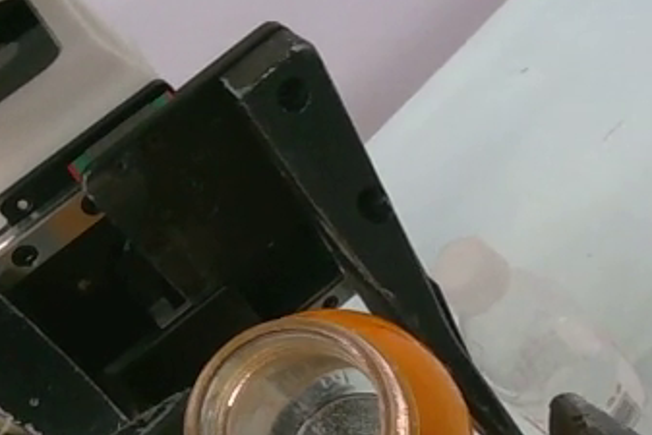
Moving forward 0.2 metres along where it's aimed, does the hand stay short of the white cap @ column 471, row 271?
Nope.
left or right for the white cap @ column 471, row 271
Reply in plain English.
Relative to the gripper, the white cap @ column 471, row 271 is on the right.
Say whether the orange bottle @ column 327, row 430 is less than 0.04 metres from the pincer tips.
Yep.
